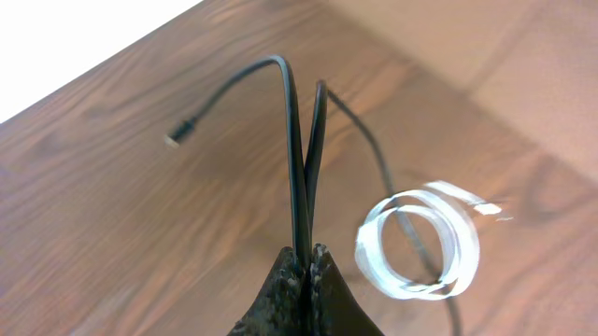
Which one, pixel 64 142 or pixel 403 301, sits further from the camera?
pixel 64 142

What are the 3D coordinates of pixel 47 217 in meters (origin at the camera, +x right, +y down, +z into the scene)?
(-0.296, 0.061, 0.357)

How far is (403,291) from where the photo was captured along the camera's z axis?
0.314 metres

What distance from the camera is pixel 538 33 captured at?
11.89 inches

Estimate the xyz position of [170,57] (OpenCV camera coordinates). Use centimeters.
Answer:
(-19.0, -16.5, 45.5)

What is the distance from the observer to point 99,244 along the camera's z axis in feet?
1.122

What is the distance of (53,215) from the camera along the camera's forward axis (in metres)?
0.357

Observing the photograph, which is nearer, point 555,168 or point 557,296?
point 557,296

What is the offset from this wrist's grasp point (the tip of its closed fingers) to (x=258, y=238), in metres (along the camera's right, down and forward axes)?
(-0.042, 0.046, 0.245)

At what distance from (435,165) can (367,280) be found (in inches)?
6.41

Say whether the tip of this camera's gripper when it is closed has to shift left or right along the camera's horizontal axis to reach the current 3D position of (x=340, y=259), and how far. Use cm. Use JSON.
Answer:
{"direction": "right", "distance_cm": 4.8}

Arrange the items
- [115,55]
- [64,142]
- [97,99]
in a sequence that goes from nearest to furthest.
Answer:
1. [64,142]
2. [97,99]
3. [115,55]

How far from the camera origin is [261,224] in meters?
0.346

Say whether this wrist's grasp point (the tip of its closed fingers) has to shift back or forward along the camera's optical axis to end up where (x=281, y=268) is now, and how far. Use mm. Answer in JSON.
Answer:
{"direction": "back", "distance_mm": 17}

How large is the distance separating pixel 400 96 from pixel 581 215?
0.810 feet

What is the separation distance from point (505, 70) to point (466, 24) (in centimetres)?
7.0

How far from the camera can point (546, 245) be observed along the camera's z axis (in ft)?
1.079

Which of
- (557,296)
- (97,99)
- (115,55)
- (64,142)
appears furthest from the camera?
(115,55)

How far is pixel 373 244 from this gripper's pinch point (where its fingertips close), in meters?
0.259

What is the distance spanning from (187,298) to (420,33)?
1.441 feet

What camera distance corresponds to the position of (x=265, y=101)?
16.39 inches

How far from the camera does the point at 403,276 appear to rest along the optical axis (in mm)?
320

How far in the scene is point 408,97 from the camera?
1.353 feet

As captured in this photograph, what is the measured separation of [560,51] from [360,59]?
8.87 inches

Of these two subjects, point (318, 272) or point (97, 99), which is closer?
point (318, 272)

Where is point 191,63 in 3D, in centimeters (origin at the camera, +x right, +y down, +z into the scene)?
(-15.7, -15.5, 45.0)

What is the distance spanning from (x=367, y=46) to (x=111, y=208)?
16.14 inches
